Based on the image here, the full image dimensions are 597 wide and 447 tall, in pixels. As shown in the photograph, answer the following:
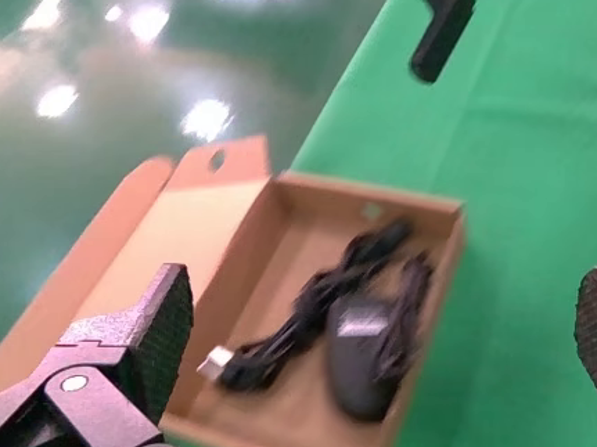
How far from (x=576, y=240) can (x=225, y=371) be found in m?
0.303

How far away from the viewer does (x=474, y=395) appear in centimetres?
42.6

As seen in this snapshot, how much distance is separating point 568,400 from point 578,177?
20.3cm

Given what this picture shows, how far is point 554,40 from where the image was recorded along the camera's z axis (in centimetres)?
61.7

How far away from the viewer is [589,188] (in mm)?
499

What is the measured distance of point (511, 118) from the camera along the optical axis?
1.874 feet

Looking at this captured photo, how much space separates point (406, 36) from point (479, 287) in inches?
13.12

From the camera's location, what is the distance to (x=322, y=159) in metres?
0.606

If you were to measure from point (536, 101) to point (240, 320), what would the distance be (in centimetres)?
35.0

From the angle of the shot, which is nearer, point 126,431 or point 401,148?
point 126,431

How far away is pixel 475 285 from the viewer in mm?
477

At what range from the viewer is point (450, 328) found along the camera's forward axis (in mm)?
462

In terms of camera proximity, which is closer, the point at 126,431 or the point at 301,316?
the point at 126,431

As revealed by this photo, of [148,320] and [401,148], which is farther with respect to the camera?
[401,148]

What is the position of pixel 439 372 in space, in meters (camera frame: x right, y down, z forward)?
(0.107, 0.113, 0.444)

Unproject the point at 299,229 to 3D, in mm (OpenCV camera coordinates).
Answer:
(3, 6, 555)

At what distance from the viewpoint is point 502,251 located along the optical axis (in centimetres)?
48.9

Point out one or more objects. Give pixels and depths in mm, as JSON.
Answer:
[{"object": "box", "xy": [421, 309], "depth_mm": 451}]
